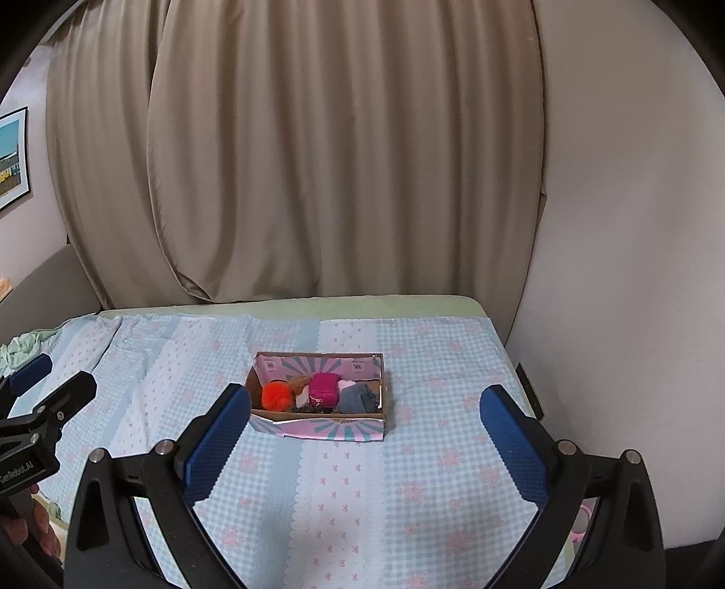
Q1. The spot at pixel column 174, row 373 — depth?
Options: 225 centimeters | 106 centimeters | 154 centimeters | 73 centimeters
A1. 73 centimeters

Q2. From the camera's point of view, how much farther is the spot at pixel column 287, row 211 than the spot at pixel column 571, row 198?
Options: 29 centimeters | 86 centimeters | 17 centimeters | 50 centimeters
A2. 29 centimeters

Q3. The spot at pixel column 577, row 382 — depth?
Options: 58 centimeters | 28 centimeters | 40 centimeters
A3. 58 centimeters

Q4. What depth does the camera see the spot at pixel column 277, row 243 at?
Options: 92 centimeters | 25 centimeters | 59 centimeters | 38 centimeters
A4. 92 centimeters

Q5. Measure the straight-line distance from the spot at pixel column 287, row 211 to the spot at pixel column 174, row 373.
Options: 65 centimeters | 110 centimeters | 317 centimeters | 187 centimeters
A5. 65 centimeters

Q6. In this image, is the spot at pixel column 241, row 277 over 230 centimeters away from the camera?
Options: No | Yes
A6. No

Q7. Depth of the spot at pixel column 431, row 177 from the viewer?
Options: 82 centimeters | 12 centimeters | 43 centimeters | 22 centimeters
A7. 82 centimeters

